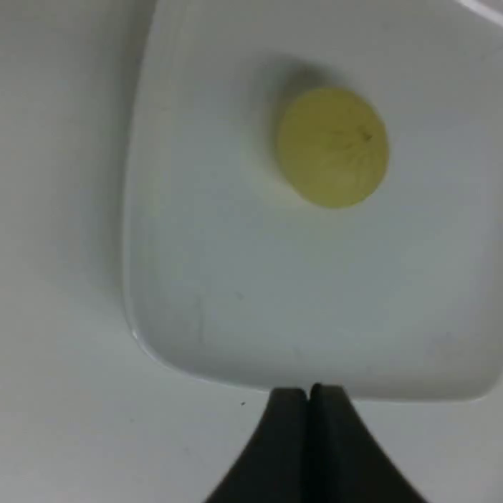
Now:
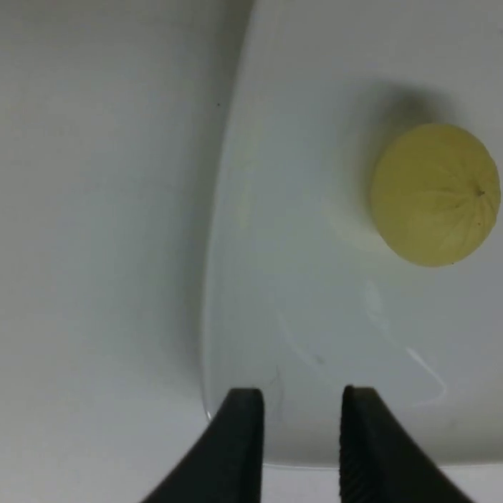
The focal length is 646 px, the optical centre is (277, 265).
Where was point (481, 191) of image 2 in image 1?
[368, 135]
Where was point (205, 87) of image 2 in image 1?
[128, 48]
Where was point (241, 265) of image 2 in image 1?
[164, 202]
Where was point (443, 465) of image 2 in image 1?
[361, 406]
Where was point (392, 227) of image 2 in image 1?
[295, 170]
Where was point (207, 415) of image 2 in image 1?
[132, 334]
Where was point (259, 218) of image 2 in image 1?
[178, 162]
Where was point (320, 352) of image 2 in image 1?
[239, 288]
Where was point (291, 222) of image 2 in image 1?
[208, 168]
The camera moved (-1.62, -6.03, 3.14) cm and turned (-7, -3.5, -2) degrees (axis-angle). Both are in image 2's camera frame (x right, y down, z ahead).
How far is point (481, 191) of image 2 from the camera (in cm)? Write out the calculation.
Match in image 1: (368, 135)
Lens distortion: small
Without the rotation = (368, 135) rotated by (7, 3.5, 2) degrees = (419, 53)
Parallax in y = 53 - 191 = -138 px
Pixels from centre = 53 - 265 = -212 px
Depth = (focal length × move down - pixels from centre × move ahead) / parallax = (646 × (-6.03) - (-212) × 3.14) / (-138) = (-3895.38 - (-665.68)) / (-138) = -3229.7 / (-138) = 23.4 cm
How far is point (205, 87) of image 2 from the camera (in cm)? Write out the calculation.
Match in image 1: (128, 48)
Lens distortion: small
Without the rotation = (128, 48) rotated by (7, 3.5, 2) degrees = (172, -45)
Parallax in y = -45 - 87 = -132 px
Pixels from centre = -45 - 265 = -310 px
Depth = (focal length × move down - pixels from centre × move ahead) / parallax = (646 × (-6.03) - (-310) × 3.14) / (-132) = (-3895.38 - (-973.4)) / (-132) = -2921.98 / (-132) = 22.1 cm
